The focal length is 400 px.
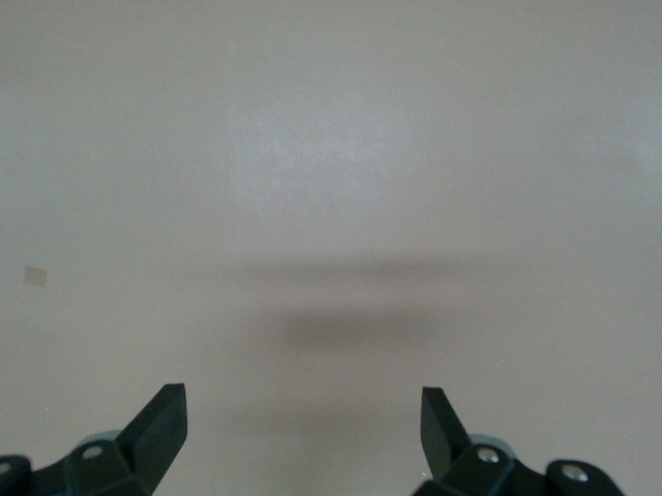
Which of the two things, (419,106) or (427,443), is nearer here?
(427,443)

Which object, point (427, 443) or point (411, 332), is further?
point (411, 332)

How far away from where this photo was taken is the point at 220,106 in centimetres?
52.8

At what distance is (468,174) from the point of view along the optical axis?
0.542 metres

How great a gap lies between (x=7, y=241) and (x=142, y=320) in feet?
0.694

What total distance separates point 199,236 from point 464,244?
1.200 ft

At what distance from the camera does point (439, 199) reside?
1.789 ft

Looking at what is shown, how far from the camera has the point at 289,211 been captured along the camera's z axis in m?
0.545

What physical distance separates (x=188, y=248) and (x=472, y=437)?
1.610 feet

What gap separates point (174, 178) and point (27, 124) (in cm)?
20.5

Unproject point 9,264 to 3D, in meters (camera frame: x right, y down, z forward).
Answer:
(-0.449, 0.020, 0.549)

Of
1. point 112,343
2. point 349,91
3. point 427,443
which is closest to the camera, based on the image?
point 427,443

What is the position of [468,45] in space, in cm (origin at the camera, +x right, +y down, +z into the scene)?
(17.7, -26.8, 52.2)

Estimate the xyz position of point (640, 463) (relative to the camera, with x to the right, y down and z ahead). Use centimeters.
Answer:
(45.6, 31.8, 59.1)

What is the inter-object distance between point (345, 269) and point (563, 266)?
305mm

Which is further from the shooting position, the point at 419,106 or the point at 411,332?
the point at 411,332

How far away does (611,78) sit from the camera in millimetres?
529

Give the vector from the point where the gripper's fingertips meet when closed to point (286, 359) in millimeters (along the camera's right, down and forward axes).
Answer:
(-57, 96, 406)

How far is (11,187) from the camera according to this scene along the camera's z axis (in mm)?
537

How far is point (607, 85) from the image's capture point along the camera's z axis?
1.738ft

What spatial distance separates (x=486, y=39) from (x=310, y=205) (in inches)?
12.50

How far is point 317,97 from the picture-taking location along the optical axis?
1.732 feet

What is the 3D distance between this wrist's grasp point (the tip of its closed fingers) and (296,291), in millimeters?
397

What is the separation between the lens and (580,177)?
54.4 centimetres

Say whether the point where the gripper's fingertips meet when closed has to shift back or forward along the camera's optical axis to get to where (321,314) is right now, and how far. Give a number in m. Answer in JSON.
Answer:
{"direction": "forward", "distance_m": 0.399}

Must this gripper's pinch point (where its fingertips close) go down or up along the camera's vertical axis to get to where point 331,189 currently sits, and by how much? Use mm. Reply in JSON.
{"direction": "up", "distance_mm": 141}

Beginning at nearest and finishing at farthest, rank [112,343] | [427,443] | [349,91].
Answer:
[427,443]
[349,91]
[112,343]
